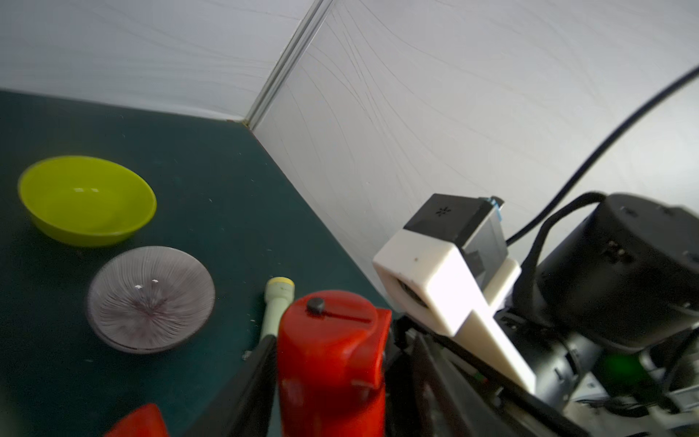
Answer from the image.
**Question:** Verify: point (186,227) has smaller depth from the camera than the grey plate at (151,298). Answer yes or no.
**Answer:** no

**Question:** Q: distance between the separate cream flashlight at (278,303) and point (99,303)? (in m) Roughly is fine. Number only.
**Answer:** 0.21

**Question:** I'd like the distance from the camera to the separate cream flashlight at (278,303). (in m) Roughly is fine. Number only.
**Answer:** 0.39

